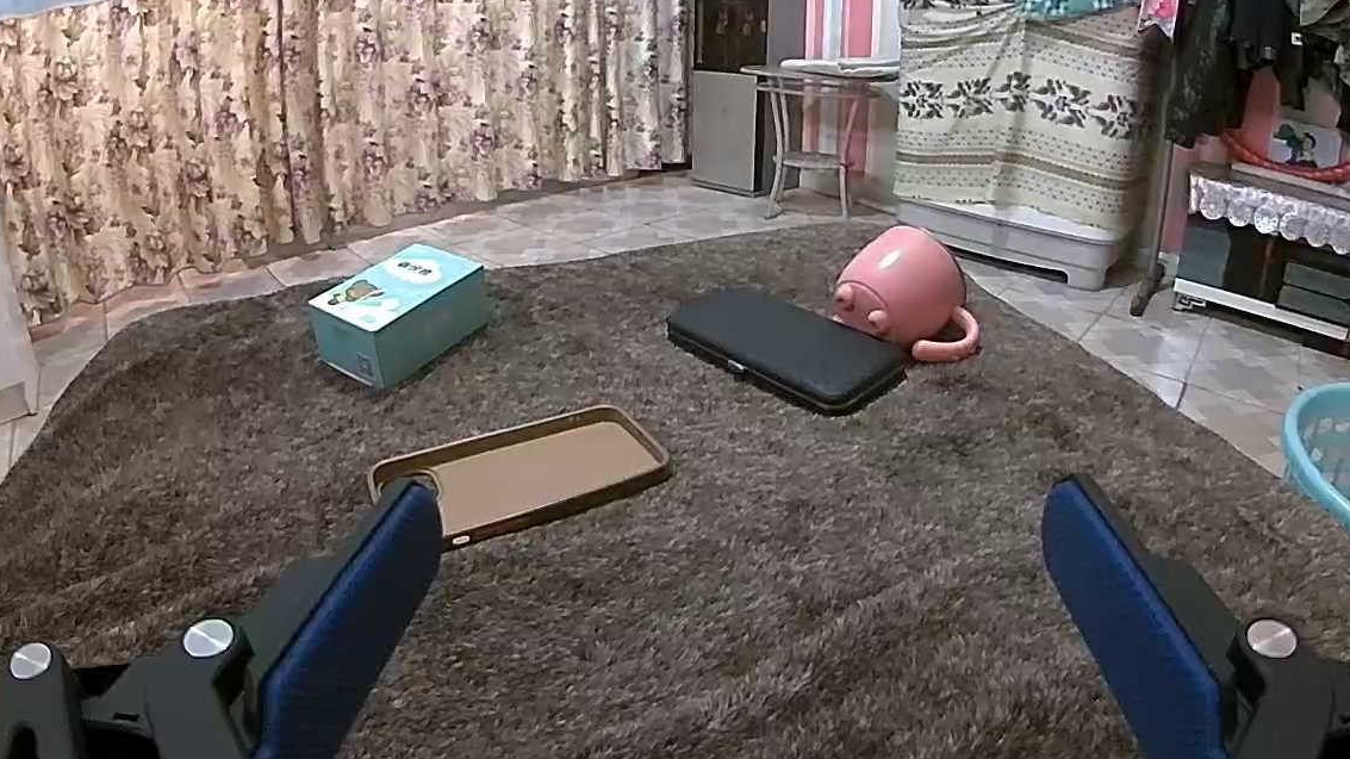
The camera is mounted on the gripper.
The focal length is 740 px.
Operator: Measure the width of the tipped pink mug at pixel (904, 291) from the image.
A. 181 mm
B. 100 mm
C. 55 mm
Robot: B
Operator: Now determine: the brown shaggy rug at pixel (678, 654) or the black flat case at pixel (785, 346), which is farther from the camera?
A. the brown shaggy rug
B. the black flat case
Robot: B
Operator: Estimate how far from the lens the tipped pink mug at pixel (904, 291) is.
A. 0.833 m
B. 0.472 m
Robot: B
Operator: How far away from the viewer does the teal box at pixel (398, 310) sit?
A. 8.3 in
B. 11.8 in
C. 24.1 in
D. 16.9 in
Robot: D
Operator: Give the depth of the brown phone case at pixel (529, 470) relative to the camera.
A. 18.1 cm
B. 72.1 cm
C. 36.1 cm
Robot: C
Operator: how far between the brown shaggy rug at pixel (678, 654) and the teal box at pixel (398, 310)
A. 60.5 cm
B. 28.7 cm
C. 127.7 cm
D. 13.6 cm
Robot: B
